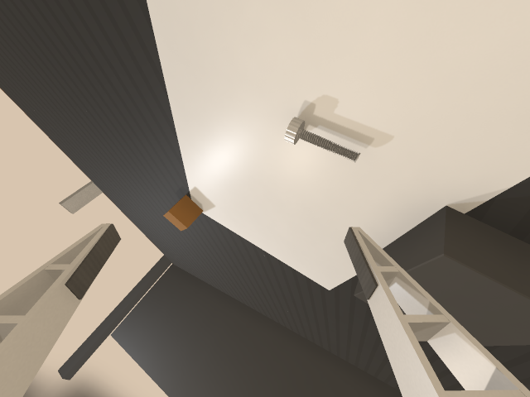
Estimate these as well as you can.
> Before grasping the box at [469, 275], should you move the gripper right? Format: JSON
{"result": true}
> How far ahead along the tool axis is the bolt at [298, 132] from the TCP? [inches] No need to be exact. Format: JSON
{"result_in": 4}
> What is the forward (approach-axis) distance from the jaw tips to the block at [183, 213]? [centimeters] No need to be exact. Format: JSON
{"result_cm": 22}
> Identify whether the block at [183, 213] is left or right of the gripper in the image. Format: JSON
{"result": "left"}
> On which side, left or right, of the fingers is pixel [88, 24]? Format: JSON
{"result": "left"}
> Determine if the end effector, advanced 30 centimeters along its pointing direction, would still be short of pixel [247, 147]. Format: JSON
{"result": false}
